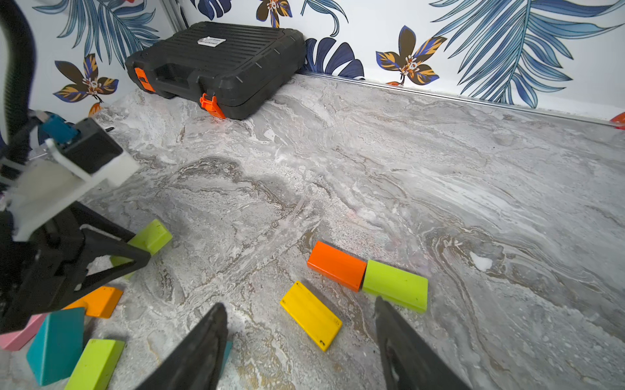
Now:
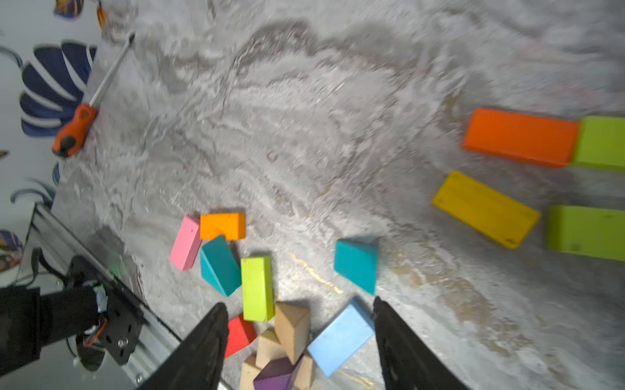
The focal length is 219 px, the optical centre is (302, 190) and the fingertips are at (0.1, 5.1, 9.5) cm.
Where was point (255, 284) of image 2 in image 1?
[88, 374]
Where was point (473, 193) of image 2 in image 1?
[305, 299]
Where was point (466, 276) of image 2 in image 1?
[293, 380]
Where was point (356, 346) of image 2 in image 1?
out of view
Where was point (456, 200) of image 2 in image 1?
[294, 303]
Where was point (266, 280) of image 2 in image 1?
[103, 371]
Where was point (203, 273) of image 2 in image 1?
[29, 355]
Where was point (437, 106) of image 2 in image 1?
[300, 235]
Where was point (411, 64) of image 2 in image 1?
[291, 206]
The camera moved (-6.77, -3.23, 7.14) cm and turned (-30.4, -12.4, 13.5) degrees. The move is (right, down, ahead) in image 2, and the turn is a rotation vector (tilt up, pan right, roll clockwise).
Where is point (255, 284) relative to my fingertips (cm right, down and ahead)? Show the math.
Match in image 1: (88, 374)
Lens distortion: small
With the camera's turn undone = (88, 374) rotated by (30.4, 12.4, -13.5) degrees = (221, 240)
Disparity in y = 240 - 284 = -44 px
Pixels from centre = 240 - 190 = 50 px
Depth = (focal length * move down - pixels from centre * move ahead) / disparity = (219 * (-3.23) - 50 * 7.14) / (-44) = (-707.37 - 357) / (-44) = -1064.37 / (-44) = 24.2 cm
Right of the camera: about -5.2 cm
Down from the camera: about 9.7 cm
From the fingertips = (right, down, depth) - fingertips = (-5.2, 9.7, 24.2) - (0.1, 5.1, 9.5) = (-5.3, 4.6, 14.7) cm
Between the fingers? no
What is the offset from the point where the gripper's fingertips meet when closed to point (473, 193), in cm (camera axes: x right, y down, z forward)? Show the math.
Match in image 1: (305, 299)
Lens distortion: small
With the camera's turn undone = (305, 299) rotated by (30.4, 12.4, -13.5) degrees = (362, 168)
Disparity in x = 362 - 473 = -111 px
Pixels from centre = 362 - 302 = 60 px
Depth = (focal length * move right - pixels from centre * move ahead) / disparity = (219 * (-6.77) - 60 * 7.14) / (-111) = (-1482.63 - 428.4) / (-111) = -1911.03 / (-111) = 17.2 cm
Right of the camera = (x - centre x) * depth / focal length = (473 - 302) * 17.2 / 219 = 13.4 cm
Down from the camera = (y - centre y) * depth / focal length = (193 - 190) * 17.2 / 219 = 0.2 cm
From the fingertips = (right, down, depth) - fingertips = (13.4, 0.2, 17.2) - (0.1, 5.1, 9.5) = (13.3, -4.9, 7.7) cm
Between the fingers? no
